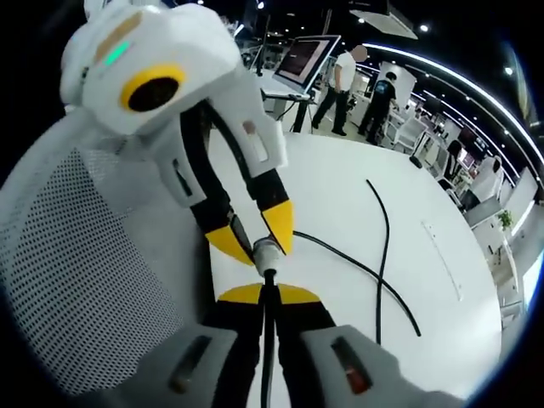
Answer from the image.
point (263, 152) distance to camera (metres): 0.11
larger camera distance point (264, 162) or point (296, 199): point (296, 199)
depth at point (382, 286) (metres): 0.25
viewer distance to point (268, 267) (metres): 0.12
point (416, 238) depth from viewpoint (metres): 0.35
